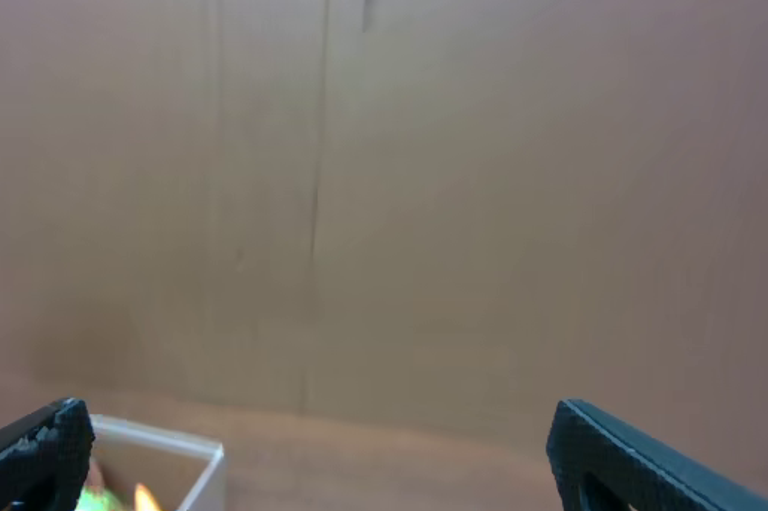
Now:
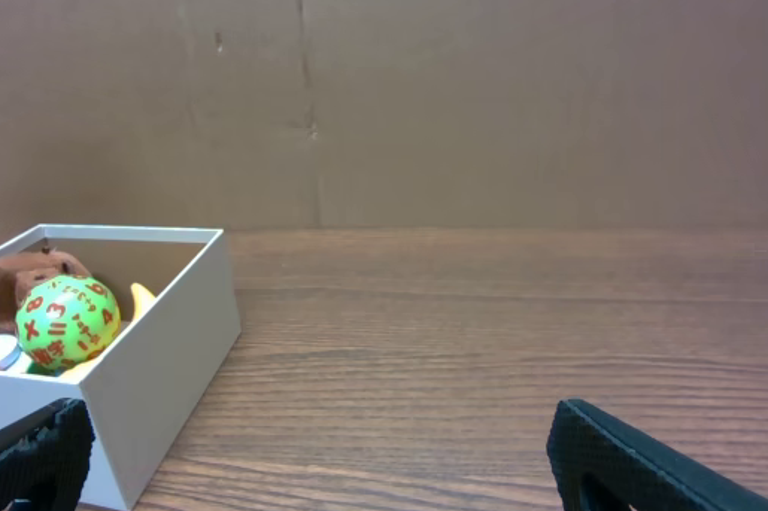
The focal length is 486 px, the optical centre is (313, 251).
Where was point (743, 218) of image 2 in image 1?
hidden
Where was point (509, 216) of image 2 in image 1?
[474, 428]
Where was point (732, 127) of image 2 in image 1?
[662, 381]
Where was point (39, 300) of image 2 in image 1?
out of view
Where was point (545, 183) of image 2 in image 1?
[506, 405]
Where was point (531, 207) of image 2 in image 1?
[494, 424]
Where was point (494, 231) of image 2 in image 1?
[460, 441]
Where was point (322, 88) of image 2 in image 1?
[322, 301]
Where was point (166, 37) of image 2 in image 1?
[195, 242]
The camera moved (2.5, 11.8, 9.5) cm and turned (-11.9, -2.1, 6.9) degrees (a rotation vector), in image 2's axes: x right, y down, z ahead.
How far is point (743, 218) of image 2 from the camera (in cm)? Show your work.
Same point in image 1: hidden, so can't triangulate
Depth by eye ≈ 55.7 cm
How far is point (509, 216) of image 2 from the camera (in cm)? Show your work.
Same point in image 1: (474, 428)
Lens distortion: small
With the camera's turn undone = (474, 428) rotated by (11.9, 2.1, -6.9) degrees = (499, 302)
Disparity in y = 302 − 216 = 86 px
Pixels from centre = 302 − 251 = 51 px
Depth = (focal length × move down − pixels from centre × move ahead) / disparity = (486 × 11.8 − 51 × 9.5) / 86 = (5734.8 − 484.5) / 86 = 5250.3 / 86 = 61.1 cm
